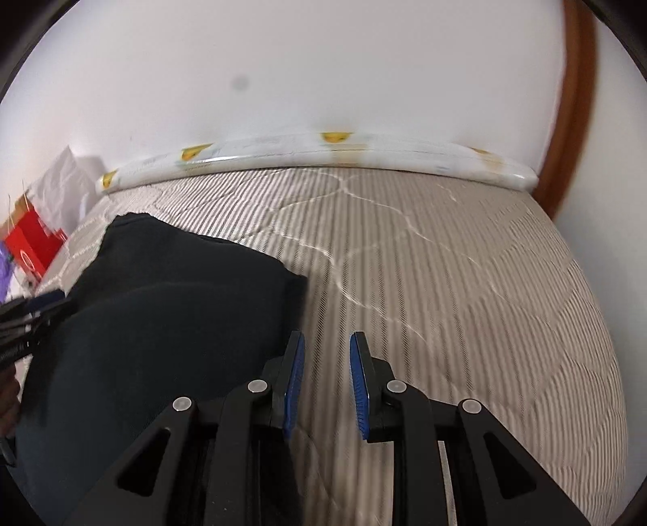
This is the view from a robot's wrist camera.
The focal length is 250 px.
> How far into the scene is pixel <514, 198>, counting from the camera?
333 millimetres
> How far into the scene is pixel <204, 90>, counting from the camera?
303 millimetres
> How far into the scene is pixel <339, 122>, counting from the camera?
358 millimetres
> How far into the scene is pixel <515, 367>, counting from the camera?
152 millimetres
